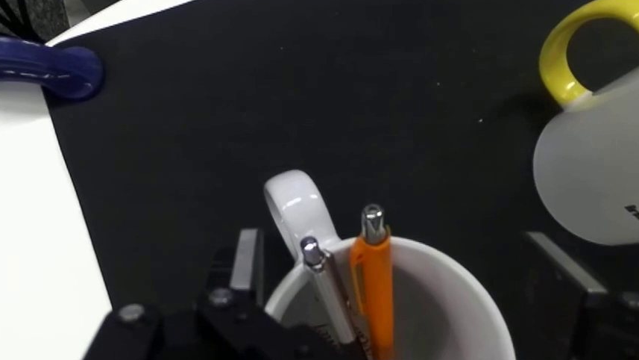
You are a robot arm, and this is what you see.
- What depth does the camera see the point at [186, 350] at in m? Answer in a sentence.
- I'd estimate 0.108 metres.
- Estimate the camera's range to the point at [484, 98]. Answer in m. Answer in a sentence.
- That's 0.299 metres.
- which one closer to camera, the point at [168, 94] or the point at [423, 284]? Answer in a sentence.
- The closer one is the point at [423, 284].
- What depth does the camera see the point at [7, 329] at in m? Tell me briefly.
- About 0.251 metres.
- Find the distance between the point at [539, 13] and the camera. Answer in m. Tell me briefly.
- Approximately 0.312 metres.
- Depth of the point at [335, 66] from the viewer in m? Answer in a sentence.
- It's roughly 0.294 metres from the lens.
